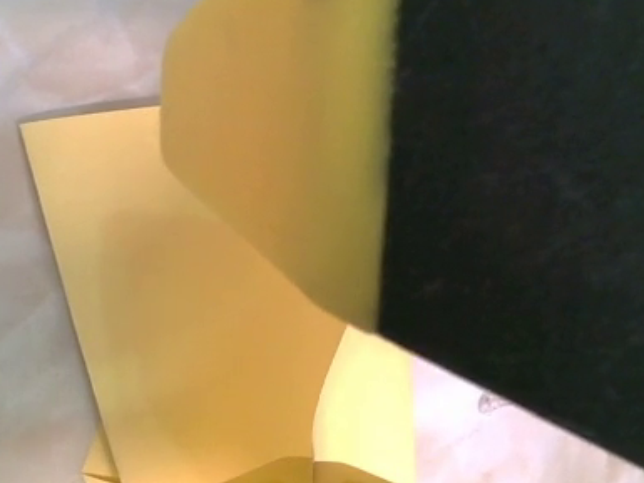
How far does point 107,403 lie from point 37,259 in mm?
28

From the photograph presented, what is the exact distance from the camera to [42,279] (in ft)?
0.355

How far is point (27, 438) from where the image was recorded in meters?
0.106

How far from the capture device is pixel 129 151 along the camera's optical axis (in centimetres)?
11.9

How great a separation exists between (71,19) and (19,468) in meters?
0.076

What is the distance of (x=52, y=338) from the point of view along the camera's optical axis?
0.358ft

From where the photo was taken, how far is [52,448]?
108mm

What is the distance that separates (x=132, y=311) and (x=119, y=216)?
0.017m

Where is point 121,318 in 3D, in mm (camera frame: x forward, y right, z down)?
(117, -36, 14)

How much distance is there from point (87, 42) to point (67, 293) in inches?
1.72

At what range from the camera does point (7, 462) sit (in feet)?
0.341

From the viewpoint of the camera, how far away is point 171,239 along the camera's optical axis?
12.3 cm

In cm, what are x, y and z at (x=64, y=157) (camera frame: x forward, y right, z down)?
(11.1, -4.4, -1.4)

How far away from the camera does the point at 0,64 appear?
105mm
